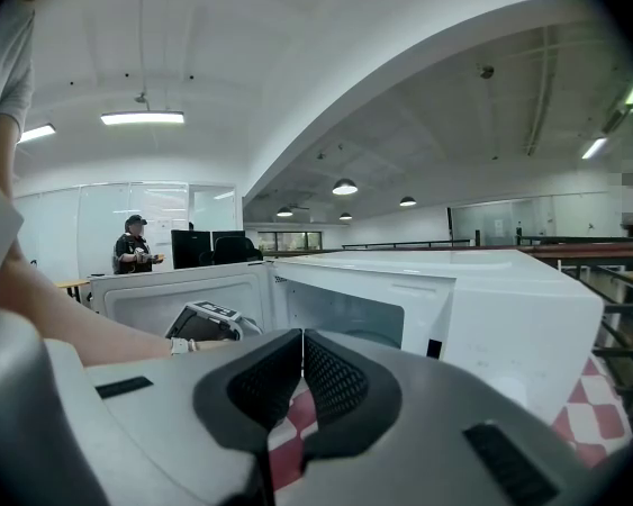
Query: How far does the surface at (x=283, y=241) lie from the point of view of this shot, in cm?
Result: 546.2cm
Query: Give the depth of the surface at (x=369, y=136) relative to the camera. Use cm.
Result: 293.7cm
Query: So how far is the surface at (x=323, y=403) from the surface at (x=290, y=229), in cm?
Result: 557.6cm
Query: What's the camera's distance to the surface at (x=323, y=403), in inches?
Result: 3.2in
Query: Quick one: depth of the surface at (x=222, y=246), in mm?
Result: 1175mm
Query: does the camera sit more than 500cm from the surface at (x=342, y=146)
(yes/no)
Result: No
